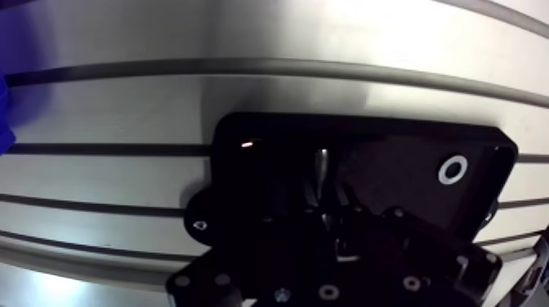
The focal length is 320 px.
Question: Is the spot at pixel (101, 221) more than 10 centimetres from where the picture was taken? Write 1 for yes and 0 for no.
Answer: 1

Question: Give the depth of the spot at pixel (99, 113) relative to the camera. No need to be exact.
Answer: 16 centimetres

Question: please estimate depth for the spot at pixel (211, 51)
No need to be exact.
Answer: 15 centimetres

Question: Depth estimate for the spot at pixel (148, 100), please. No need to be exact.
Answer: 16 centimetres

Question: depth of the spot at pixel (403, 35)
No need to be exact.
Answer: 14 centimetres

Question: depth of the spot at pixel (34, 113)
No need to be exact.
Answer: 16 centimetres

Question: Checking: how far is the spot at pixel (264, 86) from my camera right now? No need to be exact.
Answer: 16 centimetres

